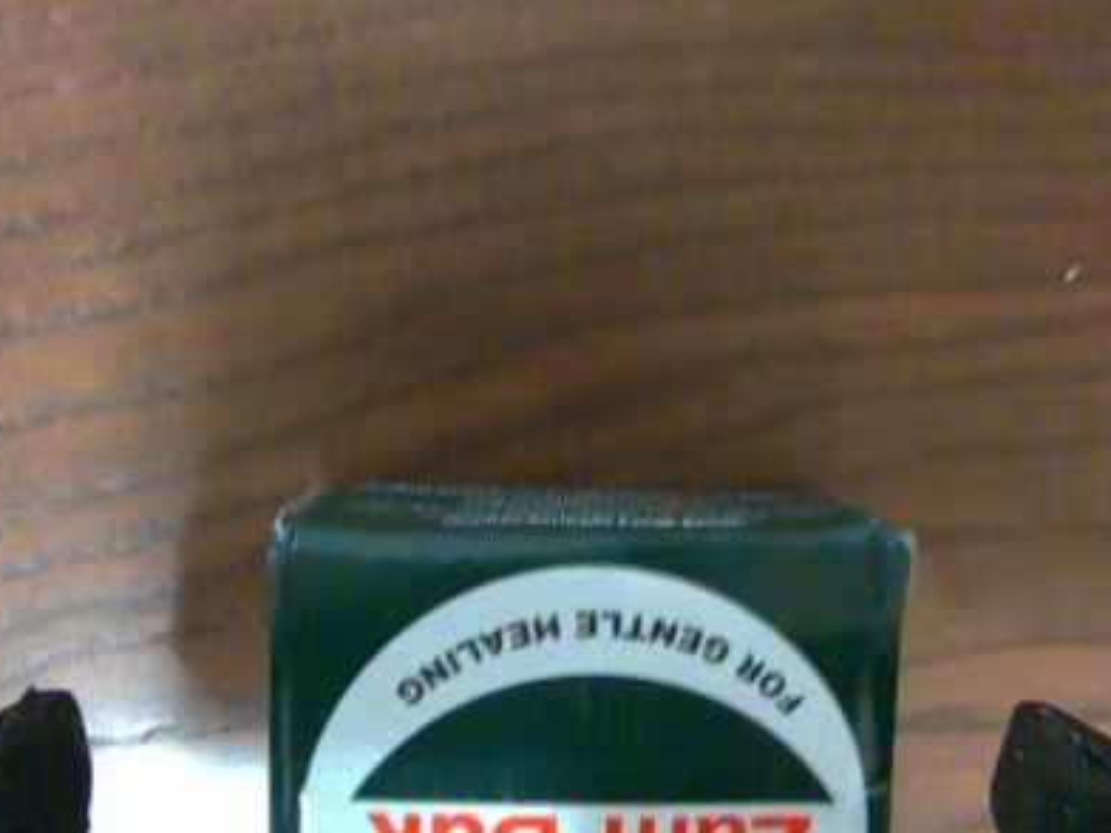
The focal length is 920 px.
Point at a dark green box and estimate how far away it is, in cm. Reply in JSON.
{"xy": [588, 667], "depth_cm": 8.7}
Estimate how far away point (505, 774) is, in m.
0.09
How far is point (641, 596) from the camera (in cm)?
8.6
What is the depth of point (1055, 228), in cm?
11.1
